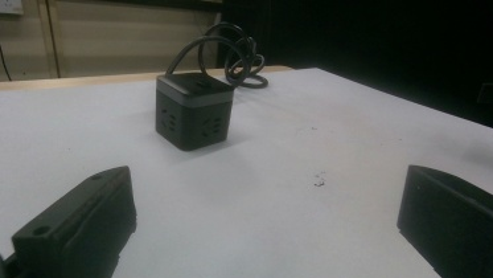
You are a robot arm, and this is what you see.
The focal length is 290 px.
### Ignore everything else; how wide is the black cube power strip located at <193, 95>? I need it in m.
around 0.073 metres

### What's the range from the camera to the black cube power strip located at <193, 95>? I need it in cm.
around 24.9 centimetres

